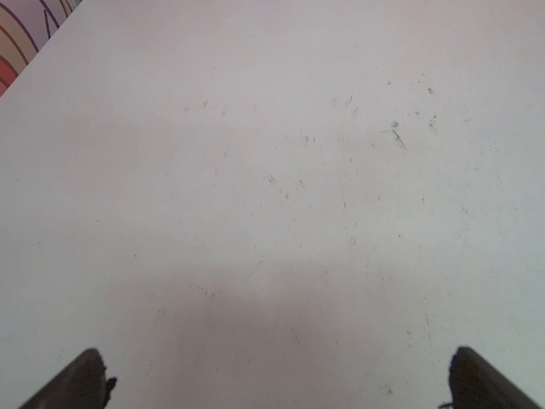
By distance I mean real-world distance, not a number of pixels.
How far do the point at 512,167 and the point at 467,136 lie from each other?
1.22 inches

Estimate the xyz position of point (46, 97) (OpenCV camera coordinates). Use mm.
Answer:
(-181, -81, 279)

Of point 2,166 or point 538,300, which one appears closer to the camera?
point 538,300

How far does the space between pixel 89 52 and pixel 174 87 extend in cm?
10.1

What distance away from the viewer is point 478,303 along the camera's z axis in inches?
6.69

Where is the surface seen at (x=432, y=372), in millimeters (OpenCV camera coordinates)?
(68, 66, 157)

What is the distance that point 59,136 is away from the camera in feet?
0.834

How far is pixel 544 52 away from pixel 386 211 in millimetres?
196

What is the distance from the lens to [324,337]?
0.168 meters

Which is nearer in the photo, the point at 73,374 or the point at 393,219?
the point at 73,374

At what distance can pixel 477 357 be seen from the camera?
0.090 m

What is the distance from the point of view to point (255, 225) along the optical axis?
0.663ft

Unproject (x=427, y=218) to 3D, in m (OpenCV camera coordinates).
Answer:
(0.086, 0.006, 0.195)

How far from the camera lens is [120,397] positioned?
0.532 ft

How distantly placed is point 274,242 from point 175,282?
55 millimetres

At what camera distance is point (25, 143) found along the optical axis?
253mm

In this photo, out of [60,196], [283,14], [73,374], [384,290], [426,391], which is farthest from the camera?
[283,14]

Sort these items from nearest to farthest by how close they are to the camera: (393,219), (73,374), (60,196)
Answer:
1. (73,374)
2. (393,219)
3. (60,196)

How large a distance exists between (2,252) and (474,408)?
0.234 metres

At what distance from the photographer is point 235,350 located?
16.8 cm

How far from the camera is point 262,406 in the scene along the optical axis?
15.6cm

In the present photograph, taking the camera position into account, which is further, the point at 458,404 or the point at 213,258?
the point at 213,258

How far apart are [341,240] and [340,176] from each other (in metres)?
0.041
